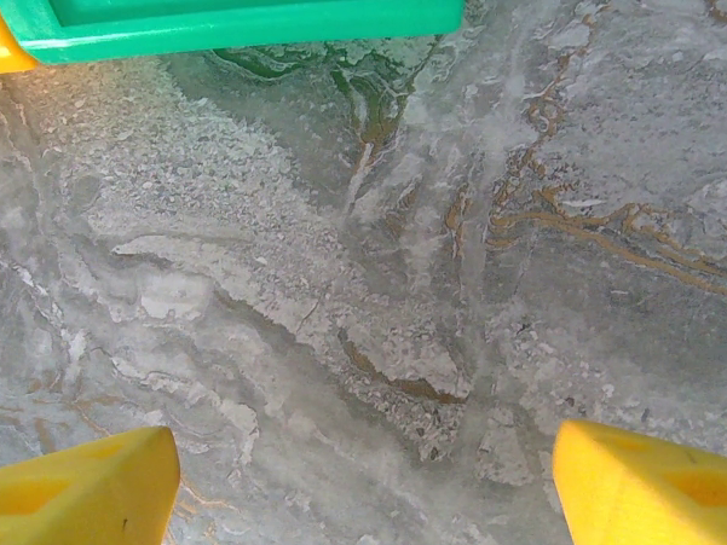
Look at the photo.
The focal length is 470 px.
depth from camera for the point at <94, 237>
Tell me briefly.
The point at <94, 237> appears at a camera distance of 6.1 in.
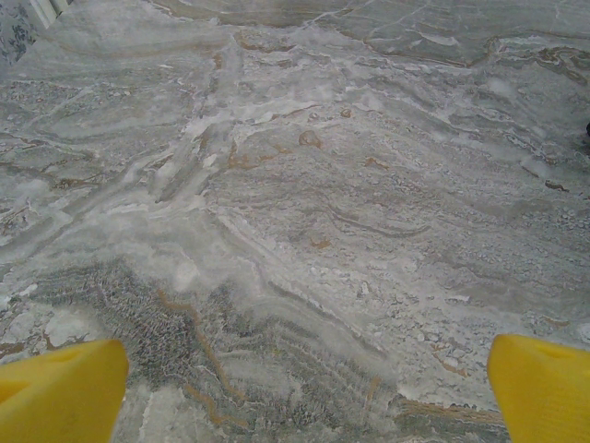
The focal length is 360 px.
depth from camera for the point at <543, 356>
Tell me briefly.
The point at <543, 356> appears at a camera distance of 3.0 in.
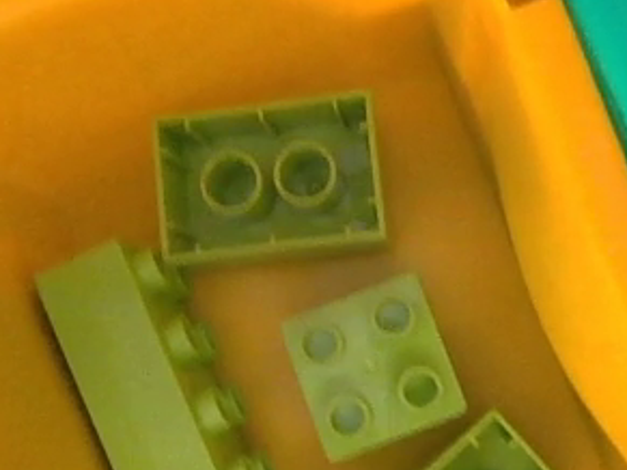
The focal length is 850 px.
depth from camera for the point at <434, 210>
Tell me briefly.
The point at <434, 210> appears at a camera distance of 7.7 in.
